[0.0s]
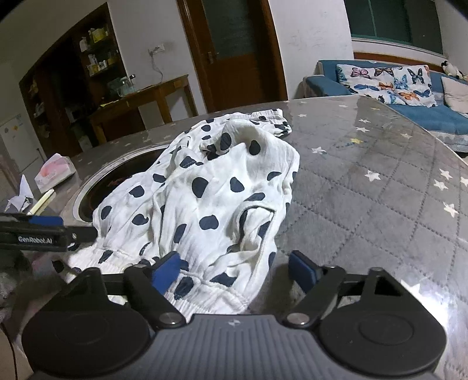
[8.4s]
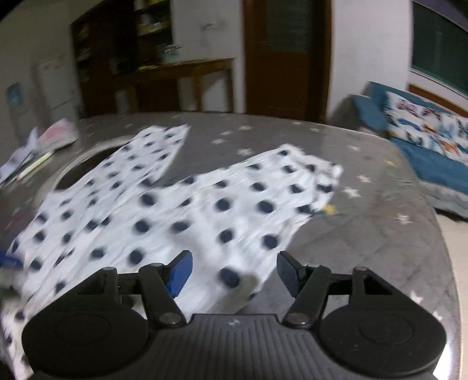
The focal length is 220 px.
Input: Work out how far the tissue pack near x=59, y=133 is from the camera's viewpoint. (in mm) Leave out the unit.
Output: 467
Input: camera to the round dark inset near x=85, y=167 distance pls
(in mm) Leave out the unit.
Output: 407
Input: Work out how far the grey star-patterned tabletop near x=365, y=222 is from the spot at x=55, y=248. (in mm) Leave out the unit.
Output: 399
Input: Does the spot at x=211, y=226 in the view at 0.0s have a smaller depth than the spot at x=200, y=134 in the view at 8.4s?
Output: Yes
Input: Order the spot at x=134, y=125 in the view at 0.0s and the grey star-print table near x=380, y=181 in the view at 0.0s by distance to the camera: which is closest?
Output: grey star-print table near x=380, y=181 in the view at 0.0s
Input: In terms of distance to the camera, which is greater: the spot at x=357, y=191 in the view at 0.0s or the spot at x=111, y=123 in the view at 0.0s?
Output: spot at x=111, y=123 in the view at 0.0s
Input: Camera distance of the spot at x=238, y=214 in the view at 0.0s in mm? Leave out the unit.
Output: 183
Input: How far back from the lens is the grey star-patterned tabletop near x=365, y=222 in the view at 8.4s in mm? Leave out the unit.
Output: 241
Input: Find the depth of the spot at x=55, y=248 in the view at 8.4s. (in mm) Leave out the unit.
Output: 203
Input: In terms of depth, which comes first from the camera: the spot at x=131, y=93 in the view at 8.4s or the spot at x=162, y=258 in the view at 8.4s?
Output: spot at x=162, y=258 in the view at 8.4s
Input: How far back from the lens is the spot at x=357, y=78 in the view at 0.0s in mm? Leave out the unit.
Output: 1491
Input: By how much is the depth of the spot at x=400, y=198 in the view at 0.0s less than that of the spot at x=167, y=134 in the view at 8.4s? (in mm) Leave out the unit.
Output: 290
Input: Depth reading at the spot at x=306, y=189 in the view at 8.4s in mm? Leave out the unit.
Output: 295
